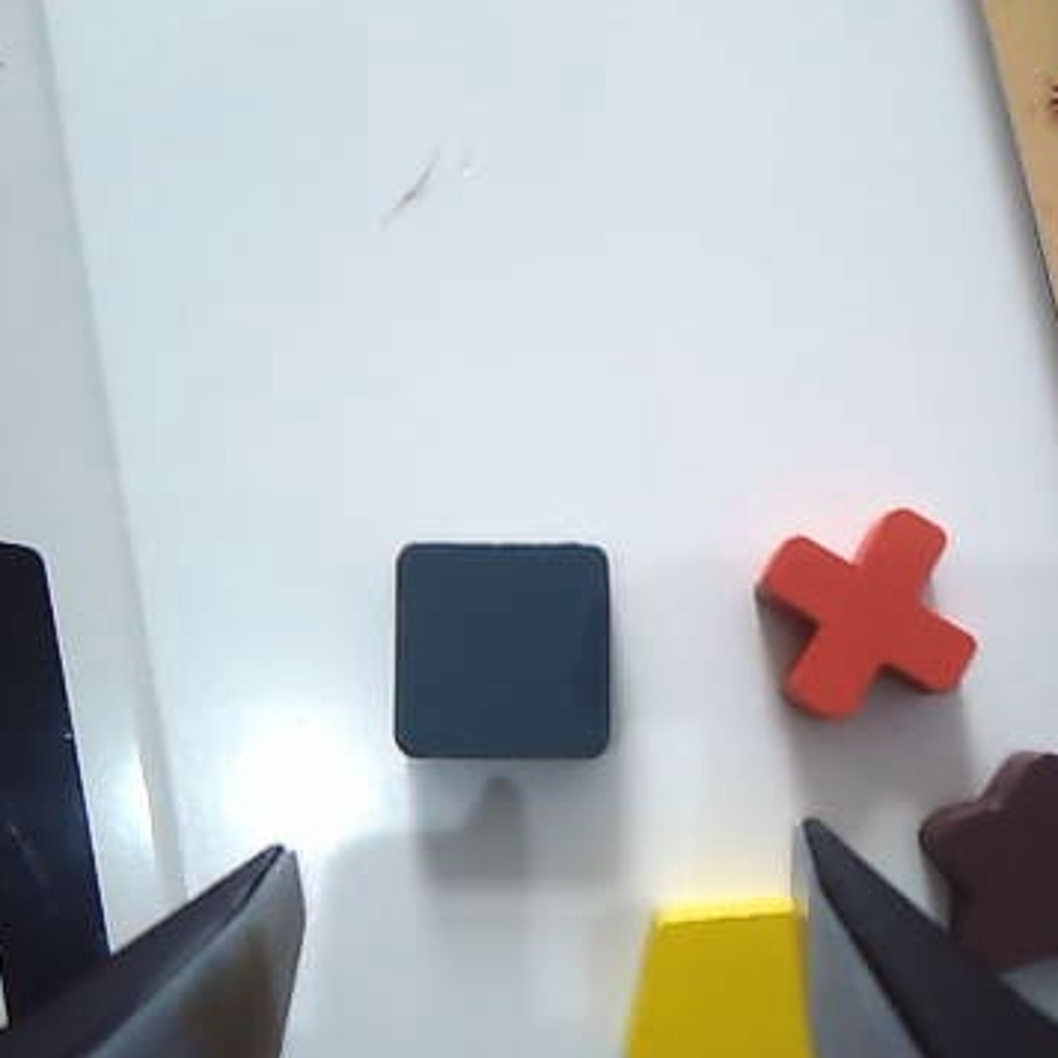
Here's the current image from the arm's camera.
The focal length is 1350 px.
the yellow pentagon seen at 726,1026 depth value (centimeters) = 20.7
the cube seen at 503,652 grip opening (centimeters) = 3.3
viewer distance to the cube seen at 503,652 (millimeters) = 210
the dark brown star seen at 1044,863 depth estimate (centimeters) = 21.4
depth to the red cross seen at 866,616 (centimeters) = 21.5
